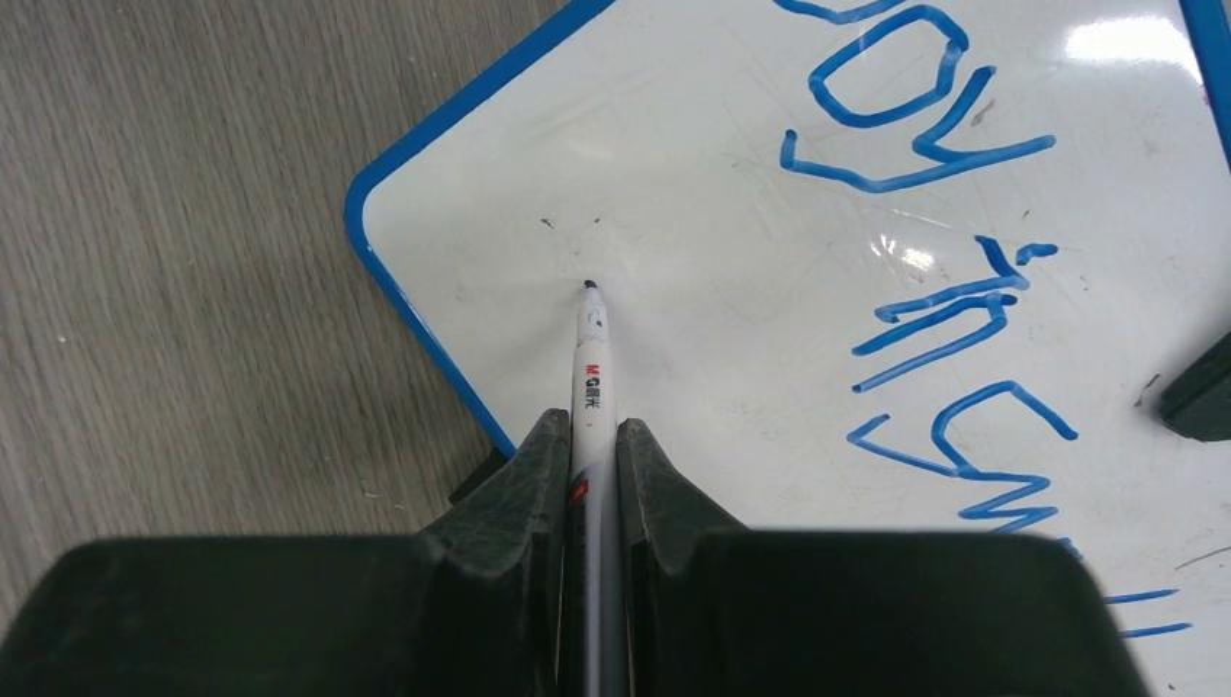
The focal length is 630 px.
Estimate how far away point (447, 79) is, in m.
0.236
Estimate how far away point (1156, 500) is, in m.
0.169
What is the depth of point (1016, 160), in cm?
14.2
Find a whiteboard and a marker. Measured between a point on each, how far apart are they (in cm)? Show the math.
Whiteboard: pixel (883, 199), depth ≈ 15.3 cm
Marker: pixel (591, 606), depth ≈ 9.5 cm
Offset in the image plane ≈ 10.4 cm
Depth offset = 15.3 - 9.5 = 5.8 cm
Straight-line distance = √(offset in the image plane² + depth offset²) = √(10.4² + 5.8²) = 11.9 cm
